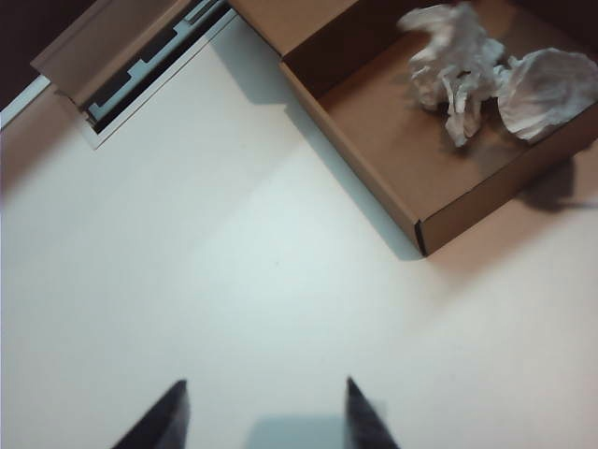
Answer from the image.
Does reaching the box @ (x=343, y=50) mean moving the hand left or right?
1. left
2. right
2.

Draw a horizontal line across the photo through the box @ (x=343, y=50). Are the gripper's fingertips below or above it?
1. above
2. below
2.

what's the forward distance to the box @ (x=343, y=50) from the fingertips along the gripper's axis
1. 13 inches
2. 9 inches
1.

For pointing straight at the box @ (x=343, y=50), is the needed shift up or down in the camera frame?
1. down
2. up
2.

